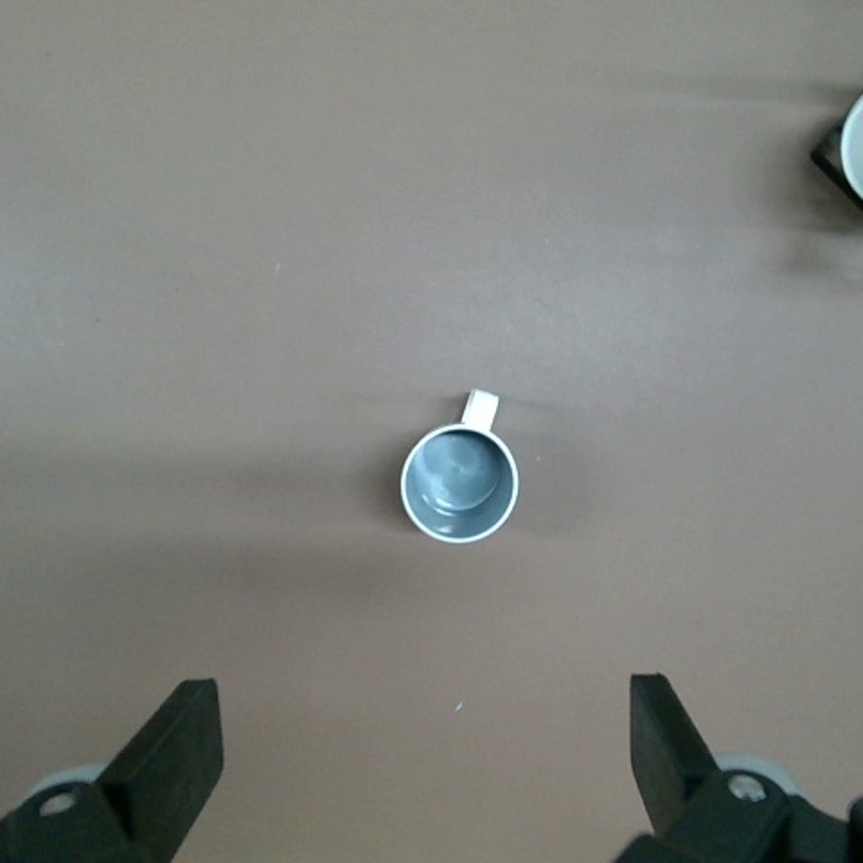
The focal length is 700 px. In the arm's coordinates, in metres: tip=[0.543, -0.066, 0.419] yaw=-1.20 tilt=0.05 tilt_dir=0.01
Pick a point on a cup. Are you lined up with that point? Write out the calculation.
Cup: pixel (459, 475)
Going straight down, the gripper lands at: (447, 474)
Gap right in the image ≈ 0.010 m
Gap up in the image ≈ -0.001 m
Image right, in the arm's axes = (cos(yaw), sin(yaw)) = (cos(-1.20), sin(-1.20)) = (0.362, -0.932)
Image up, in the arm's axes = (-sin(yaw), cos(yaw)) = (0.932, 0.362)
Move = gap right · image right + gap up · image up = 0.010 · (0.362, -0.932) + (-0.001) · (0.932, 0.362) = (0.003, -0.010) m
Target = tip + move = (0.543, -0.066) + (0.003, -0.010) = (0.546, -0.076) m
Distance to move = √(0.003² + (-0.010)²) = 0.010 m
Lined up (within 0.02 m)? 0.010 < 0.02, so yes
